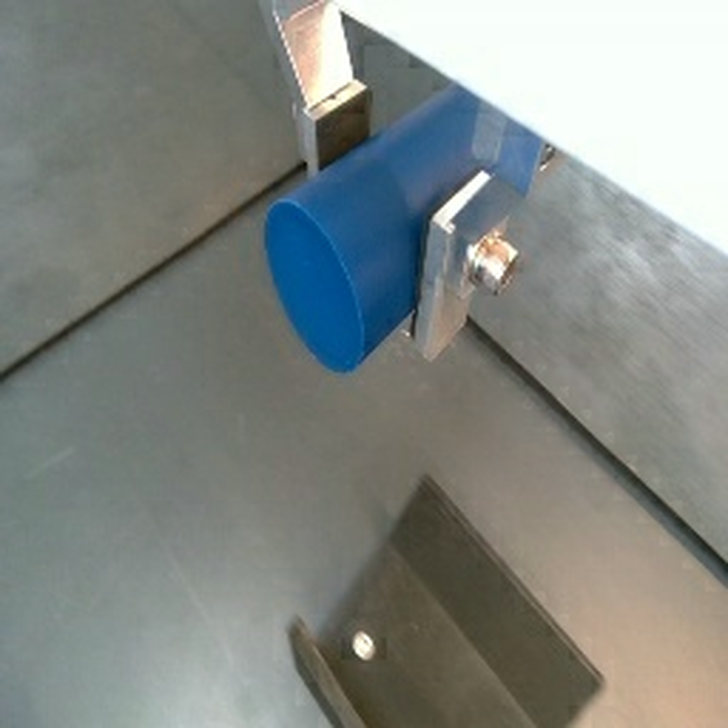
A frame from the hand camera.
1. Of the spot at pixel (570, 436) and the spot at pixel (510, 72), which one is farther from the camera?
The spot at pixel (570, 436)
2. i need the depth for the spot at pixel (413, 27)
Use cm.
8.6 cm
3. What's the z-distance of the spot at pixel (501, 319) from the camera (cm)?
34.7 cm
4. From where this photo was taken, how far away is the spot at pixel (410, 391) (cm)?
33.4 cm
